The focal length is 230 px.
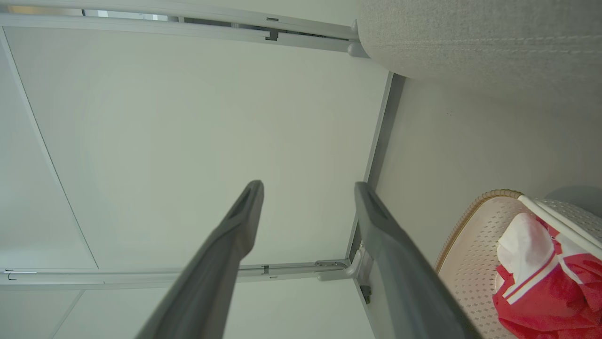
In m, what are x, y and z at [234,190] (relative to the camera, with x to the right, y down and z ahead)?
(-0.262, 0.083, 0.918)

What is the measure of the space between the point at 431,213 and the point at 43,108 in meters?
1.262

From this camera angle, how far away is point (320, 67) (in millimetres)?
759

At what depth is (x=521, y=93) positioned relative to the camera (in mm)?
198

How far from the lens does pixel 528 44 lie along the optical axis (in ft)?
0.486

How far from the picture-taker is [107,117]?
29.11 inches

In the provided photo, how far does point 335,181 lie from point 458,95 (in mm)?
515

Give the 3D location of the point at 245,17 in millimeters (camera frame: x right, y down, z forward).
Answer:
(-162, -449, 669)

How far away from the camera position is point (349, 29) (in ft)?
2.343

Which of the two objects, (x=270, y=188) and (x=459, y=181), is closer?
(x=459, y=181)

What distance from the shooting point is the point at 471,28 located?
0.185 m

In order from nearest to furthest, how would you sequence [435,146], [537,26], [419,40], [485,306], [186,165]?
[537,26] < [419,40] < [485,306] < [435,146] < [186,165]

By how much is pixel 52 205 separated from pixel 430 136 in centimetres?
137.9

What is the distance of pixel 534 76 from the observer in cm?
16.3

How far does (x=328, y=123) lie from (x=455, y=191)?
1.488 feet

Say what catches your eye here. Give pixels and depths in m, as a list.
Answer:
- basket [470,263]: 0.447 m

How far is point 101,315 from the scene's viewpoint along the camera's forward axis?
86.6 centimetres

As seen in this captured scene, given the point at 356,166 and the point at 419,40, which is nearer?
the point at 419,40
